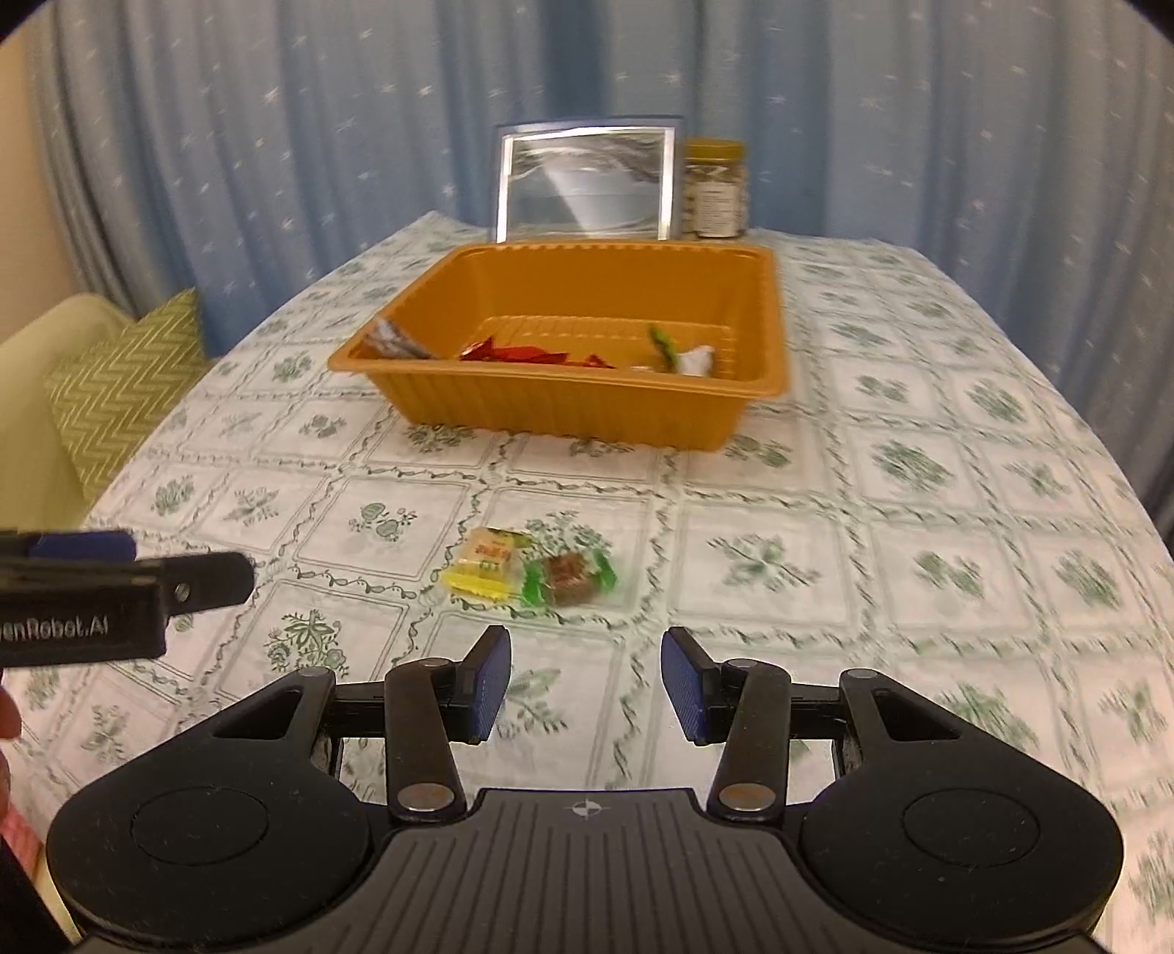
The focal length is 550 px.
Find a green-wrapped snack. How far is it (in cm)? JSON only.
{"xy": [573, 577], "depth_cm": 23.4}
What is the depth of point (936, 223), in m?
0.643
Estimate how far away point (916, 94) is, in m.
0.479
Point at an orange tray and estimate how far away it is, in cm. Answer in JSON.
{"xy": [573, 410], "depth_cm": 30.3}
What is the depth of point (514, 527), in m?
0.277
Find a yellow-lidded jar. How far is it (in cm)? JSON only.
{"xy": [714, 189], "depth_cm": 52.9}
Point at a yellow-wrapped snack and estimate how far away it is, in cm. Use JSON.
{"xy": [487, 561], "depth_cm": 24.7}
